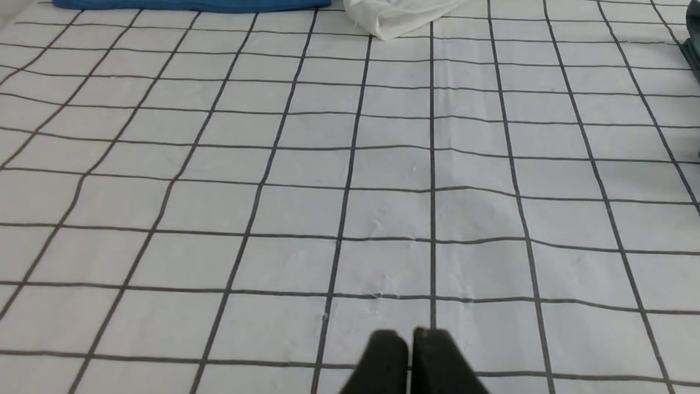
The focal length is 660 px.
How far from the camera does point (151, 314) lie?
0.296 meters

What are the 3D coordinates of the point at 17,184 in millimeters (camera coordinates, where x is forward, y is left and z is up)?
(371, 178, 6)

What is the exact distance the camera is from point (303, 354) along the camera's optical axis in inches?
10.86

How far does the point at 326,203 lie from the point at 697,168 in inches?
8.35

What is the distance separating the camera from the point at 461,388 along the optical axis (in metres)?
0.091

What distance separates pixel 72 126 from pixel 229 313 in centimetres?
19.2

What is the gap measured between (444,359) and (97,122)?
36.9 centimetres

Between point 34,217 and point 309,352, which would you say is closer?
point 309,352

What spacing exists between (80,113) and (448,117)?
0.230 metres

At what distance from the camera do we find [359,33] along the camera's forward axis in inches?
20.25

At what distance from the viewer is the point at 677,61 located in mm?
466

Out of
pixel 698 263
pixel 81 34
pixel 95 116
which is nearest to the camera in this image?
pixel 698 263

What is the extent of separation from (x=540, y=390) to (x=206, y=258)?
16.6cm

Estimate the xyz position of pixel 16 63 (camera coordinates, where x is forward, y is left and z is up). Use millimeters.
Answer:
(482, 231, 93)

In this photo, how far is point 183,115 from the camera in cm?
42.7

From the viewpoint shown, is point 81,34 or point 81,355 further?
point 81,34

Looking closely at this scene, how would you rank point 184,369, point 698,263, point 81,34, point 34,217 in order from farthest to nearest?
point 81,34 → point 34,217 → point 698,263 → point 184,369

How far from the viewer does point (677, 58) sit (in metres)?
0.470

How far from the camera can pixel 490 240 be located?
0.325m

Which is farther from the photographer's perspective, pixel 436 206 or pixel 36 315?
pixel 436 206

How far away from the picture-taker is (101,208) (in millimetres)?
354

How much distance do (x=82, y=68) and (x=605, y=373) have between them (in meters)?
0.394

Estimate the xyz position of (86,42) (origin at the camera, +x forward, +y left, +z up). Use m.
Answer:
(0.509, 0.194, 0.114)
